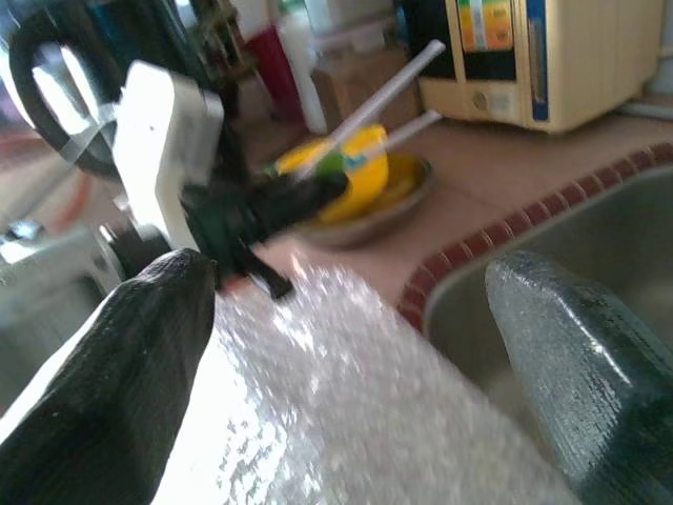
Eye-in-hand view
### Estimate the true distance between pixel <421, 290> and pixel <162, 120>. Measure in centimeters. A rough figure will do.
20

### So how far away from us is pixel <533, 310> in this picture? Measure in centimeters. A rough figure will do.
8

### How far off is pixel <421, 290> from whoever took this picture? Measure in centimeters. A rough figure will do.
31

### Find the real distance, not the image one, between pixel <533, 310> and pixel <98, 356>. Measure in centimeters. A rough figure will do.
7

